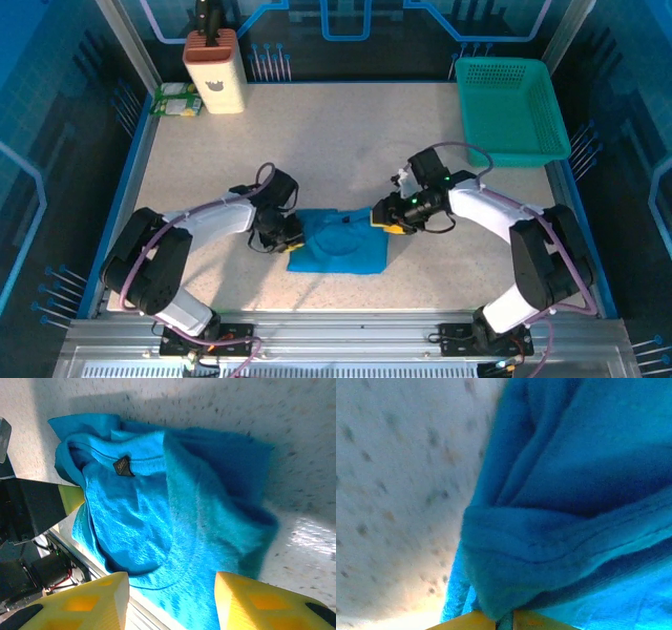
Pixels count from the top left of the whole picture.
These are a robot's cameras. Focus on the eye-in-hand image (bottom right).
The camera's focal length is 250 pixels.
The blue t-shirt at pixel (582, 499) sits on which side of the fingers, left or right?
Hmm, right.

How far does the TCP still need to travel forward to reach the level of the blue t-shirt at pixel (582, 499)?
That'd be 1.2 centimeters.

